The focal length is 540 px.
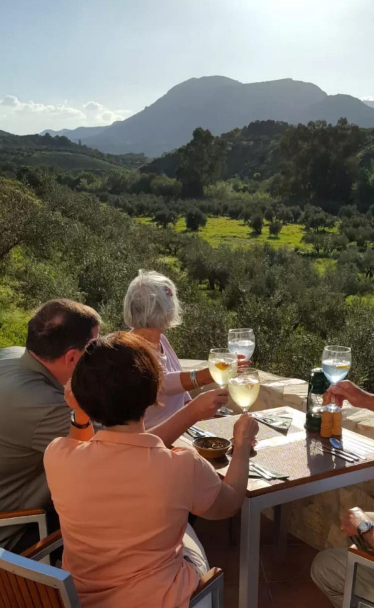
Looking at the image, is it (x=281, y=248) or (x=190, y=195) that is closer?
(x=281, y=248)

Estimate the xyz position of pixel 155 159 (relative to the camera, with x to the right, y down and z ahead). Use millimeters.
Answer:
(-3702, -16739, 62562)

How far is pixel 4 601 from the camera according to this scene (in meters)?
1.26

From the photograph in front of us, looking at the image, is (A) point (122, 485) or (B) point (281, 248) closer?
(A) point (122, 485)

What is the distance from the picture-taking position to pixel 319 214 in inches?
1312

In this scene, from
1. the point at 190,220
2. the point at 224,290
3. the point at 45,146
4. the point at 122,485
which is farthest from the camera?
the point at 45,146

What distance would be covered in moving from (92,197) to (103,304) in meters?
19.0

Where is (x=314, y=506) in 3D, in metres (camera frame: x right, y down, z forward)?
(0.65, 1.03, 2.76)

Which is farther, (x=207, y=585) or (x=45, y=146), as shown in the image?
(x=45, y=146)

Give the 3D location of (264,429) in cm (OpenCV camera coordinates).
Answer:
(31, 50, 215)

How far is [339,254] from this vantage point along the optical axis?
22.0 meters

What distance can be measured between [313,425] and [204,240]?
1952cm

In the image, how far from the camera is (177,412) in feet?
6.06

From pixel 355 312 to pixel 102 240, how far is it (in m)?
7.92

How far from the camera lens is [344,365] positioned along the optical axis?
189cm

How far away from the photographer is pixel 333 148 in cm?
4725

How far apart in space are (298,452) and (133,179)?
161 ft

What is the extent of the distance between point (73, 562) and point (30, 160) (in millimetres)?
49566

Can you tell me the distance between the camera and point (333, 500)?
8.77ft

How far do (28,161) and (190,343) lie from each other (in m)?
43.6

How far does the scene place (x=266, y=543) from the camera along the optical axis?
111 inches

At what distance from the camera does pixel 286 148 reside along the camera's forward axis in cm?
5194

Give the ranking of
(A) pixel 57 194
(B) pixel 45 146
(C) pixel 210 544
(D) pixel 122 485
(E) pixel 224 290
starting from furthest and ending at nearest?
1. (B) pixel 45 146
2. (A) pixel 57 194
3. (E) pixel 224 290
4. (C) pixel 210 544
5. (D) pixel 122 485
